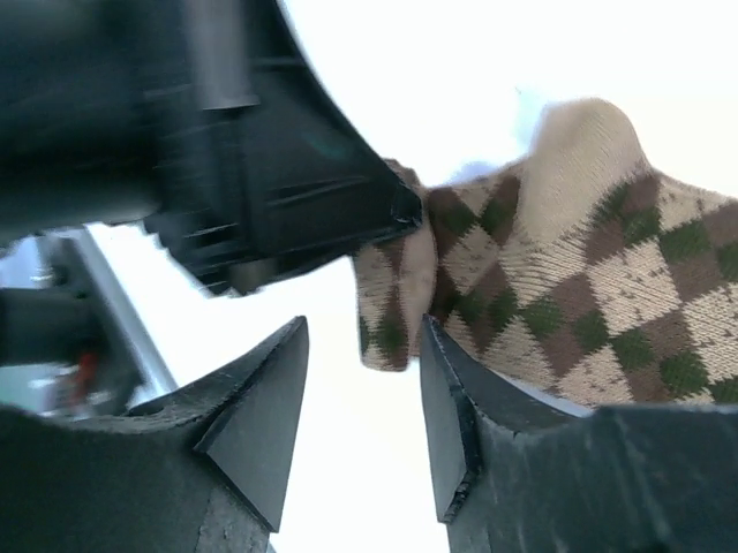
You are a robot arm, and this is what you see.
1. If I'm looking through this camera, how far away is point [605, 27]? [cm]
16.9 centimetres
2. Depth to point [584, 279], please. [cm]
14.5 centimetres
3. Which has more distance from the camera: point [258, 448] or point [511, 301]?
Point [511, 301]
